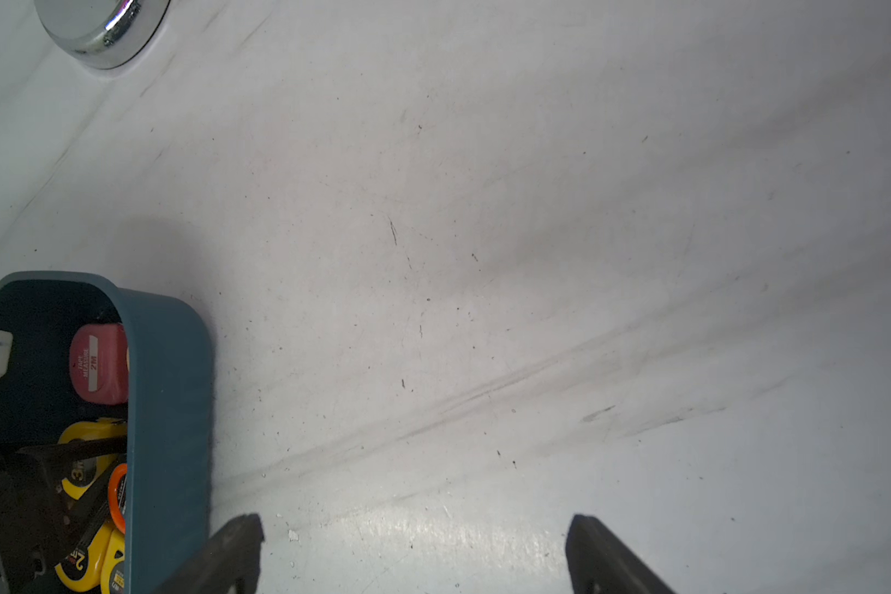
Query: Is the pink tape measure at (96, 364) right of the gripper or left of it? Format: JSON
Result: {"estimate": "left"}
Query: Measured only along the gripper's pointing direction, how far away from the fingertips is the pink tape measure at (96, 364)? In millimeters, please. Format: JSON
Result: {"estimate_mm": 174}
